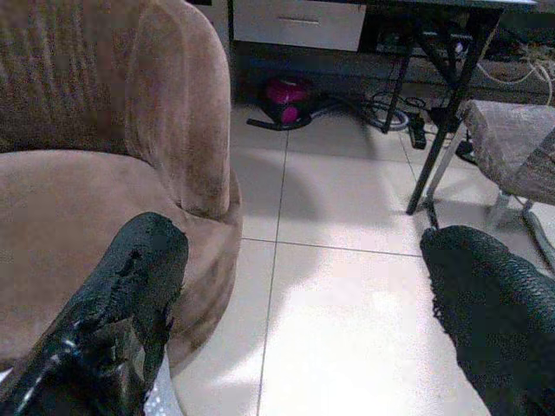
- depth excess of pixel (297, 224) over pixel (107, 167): 43 centimetres.
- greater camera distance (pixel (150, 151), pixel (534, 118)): Pixel (534, 118).
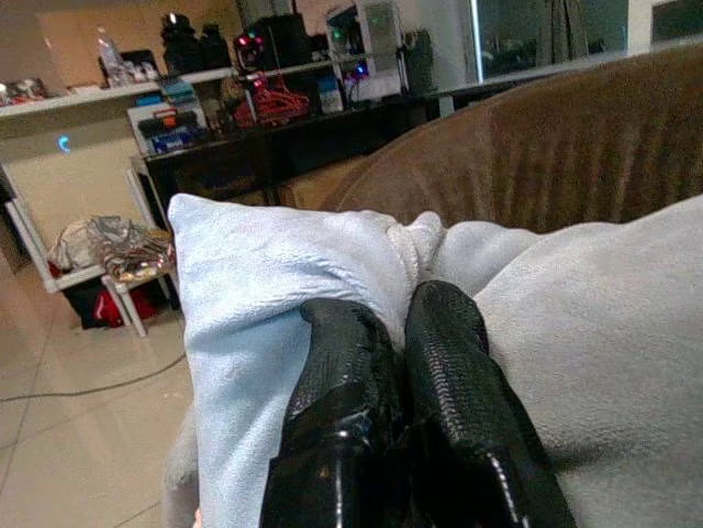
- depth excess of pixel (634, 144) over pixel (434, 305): 47 centimetres.
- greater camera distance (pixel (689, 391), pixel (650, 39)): Pixel (650, 39).
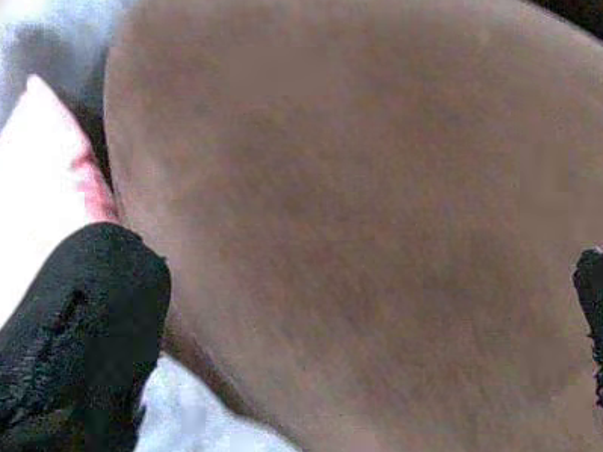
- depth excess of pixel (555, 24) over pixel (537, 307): 28 centimetres.
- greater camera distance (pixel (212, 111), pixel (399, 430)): Pixel (212, 111).
